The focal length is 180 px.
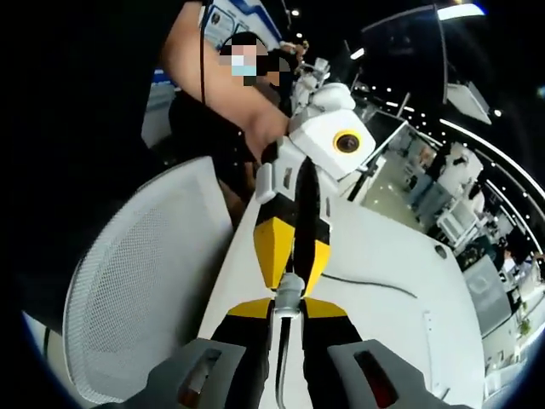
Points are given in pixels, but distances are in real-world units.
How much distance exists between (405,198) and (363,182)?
3639 millimetres

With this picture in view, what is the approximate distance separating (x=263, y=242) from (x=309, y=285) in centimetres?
4.9

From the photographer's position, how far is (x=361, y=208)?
677 millimetres

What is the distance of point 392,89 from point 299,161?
5.372 m

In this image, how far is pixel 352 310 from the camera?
12.97 inches

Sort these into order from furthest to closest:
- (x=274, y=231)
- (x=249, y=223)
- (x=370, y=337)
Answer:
1. (x=249, y=223)
2. (x=370, y=337)
3. (x=274, y=231)

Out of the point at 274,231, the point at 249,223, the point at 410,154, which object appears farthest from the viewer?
the point at 410,154

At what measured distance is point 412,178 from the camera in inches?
142.83

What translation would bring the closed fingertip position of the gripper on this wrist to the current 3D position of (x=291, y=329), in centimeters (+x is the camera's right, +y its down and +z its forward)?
(1.5, 14.5, 14.5)

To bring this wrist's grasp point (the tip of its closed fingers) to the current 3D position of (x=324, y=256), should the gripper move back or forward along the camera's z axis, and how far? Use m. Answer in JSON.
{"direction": "forward", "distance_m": 0.020}

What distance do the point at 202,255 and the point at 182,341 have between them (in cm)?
17.5

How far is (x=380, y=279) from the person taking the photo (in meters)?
0.421

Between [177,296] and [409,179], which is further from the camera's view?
[409,179]

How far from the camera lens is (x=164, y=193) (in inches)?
9.56

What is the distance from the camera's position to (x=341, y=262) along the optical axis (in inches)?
16.93

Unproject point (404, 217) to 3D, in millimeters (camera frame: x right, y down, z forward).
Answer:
(2214, 102, 2670)

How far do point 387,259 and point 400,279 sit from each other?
8.3cm

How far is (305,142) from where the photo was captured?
0.151m

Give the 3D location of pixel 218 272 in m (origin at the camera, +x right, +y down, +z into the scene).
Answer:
(-0.130, 0.126, 0.347)

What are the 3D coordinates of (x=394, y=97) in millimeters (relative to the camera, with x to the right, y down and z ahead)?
(3083, -3095, 3417)

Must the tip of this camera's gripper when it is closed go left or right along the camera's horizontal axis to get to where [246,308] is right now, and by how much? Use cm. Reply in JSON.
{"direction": "left", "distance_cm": 2.2}

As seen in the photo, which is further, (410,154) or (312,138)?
(410,154)

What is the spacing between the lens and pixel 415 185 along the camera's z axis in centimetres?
348.3

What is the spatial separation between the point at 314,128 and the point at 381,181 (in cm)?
409.4

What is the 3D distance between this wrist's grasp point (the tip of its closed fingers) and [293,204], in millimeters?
69

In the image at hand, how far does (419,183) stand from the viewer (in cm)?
339.5

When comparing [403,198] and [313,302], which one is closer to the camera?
[313,302]
